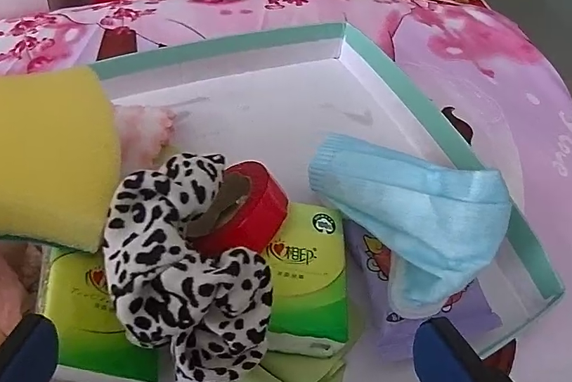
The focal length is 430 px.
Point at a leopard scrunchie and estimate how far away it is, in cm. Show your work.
Position in the image: (190, 280)
Edge pixels: (113, 306), (249, 249)
Size in pixels = √((249 - 113)² + (306 - 249)²) = 147 px
Physical size ≈ 4.4 cm
Distance = focal length · physical size / size in pixels = 430 · 4.4 / 147 = 12.9 cm
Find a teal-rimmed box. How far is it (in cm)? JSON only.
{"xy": [372, 62], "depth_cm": 27.4}
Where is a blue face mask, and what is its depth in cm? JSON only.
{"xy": [421, 209], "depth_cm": 14.2}
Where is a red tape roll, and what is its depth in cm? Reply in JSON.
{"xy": [253, 209], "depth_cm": 16.0}
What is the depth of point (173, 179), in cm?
13.7
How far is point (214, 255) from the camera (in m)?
0.158
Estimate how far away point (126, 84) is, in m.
0.266
